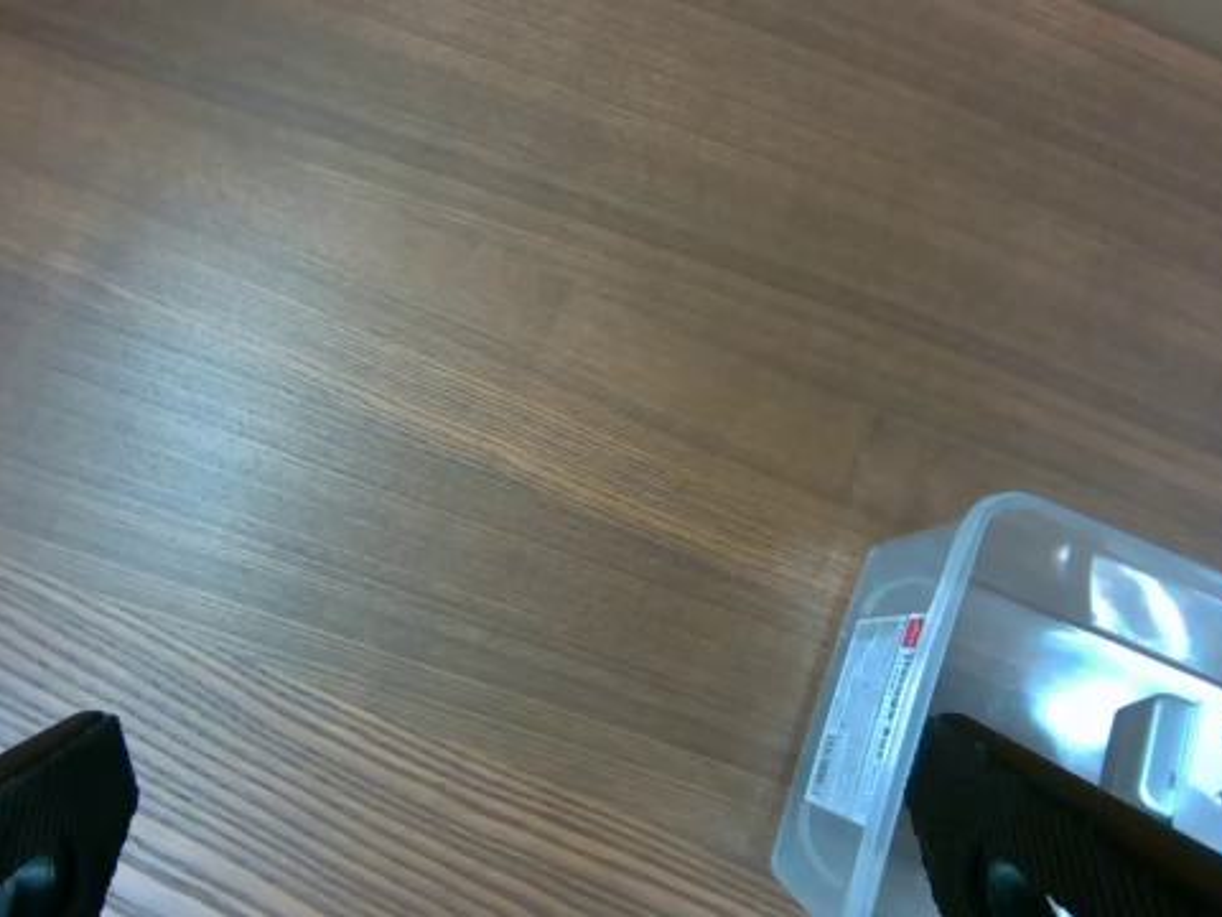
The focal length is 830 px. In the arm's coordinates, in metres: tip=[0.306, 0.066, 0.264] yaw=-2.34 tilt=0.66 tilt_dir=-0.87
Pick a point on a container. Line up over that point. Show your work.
Container: at (1032, 622)
Where the gripper would land: (472, 661)
Offset right in the picture: about 0.270 m
Offset up in the picture: about 0.019 m
Picture right, in the arm's axes = (cos(yaw), sin(yaw)) = (cos(-2.34), sin(-2.34)) = (-0.696, -0.718)
Picture up, in the arm's axes = (-sin(yaw), cos(yaw)) = (0.718, -0.696)
Move = offset right * picture right + offset up * picture up = 0.270 * (-0.696, -0.718) + 0.019 * (0.718, -0.696) = (-0.174, -0.207) m
New position = tip + move = (0.306, 0.066) + (-0.174, -0.207) = (0.132, -0.141) m
Distance to move = sqrt((-0.174)^2 + (-0.207)^2) = 0.270 m
Lined up before moving (within 0.02 m)? 0.270 >= 0.02, so no
